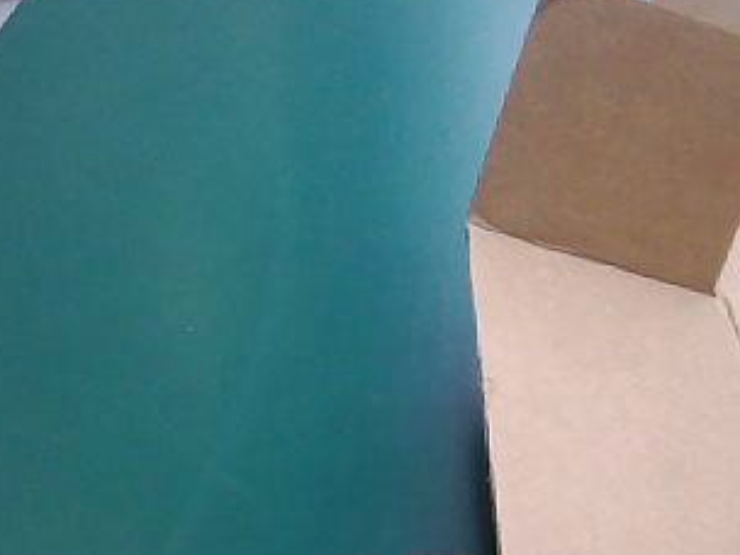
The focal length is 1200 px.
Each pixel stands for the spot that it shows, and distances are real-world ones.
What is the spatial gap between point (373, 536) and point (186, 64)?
325 millimetres

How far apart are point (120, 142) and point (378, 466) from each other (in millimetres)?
241

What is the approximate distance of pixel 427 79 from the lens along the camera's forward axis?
0.567 m

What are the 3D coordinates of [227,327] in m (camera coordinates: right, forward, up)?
(-0.052, 0.435, -0.018)

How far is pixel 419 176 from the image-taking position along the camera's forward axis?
50.1 centimetres

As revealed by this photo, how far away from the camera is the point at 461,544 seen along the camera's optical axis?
34.7 centimetres

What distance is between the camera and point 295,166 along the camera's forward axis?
51.7 centimetres

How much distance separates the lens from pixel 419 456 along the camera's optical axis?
0.374 m

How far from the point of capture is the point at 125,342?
0.434 metres

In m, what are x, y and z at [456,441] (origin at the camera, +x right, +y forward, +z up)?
(0.027, 0.379, -0.052)

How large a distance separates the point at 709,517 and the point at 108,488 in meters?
0.182

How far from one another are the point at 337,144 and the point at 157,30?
0.161 m

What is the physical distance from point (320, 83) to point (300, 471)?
251 mm

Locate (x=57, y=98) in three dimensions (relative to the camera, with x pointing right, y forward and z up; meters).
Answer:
(-0.150, 0.586, 0.086)

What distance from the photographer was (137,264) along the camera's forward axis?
0.471 meters

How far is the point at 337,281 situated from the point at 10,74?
253 mm

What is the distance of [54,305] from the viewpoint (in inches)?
17.90

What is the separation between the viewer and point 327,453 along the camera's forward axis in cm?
37.9
